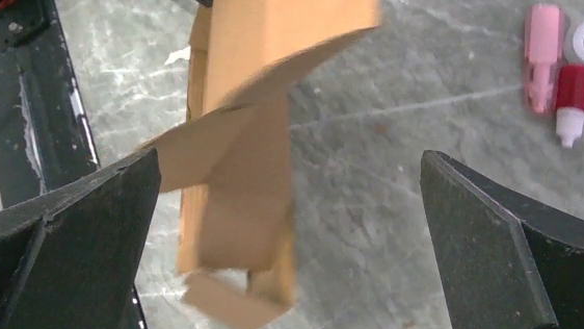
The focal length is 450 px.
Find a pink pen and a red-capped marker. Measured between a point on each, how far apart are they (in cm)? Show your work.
Pink pen: at (546, 19), depth ≈ 34.0 cm
Red-capped marker: at (576, 74), depth ≈ 31.9 cm
Offset in the image plane ≈ 4.5 cm
Depth offset = 34.0 - 31.9 = 2.1 cm
Total distance = sqrt(offset in the image plane^2 + depth offset^2) = sqrt(4.5^2 + 2.1^2) = 5.0 cm
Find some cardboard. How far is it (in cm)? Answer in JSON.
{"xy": [294, 8], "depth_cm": 16.3}
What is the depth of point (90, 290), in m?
0.10
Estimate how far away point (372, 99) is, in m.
0.38
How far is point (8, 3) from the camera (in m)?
0.55
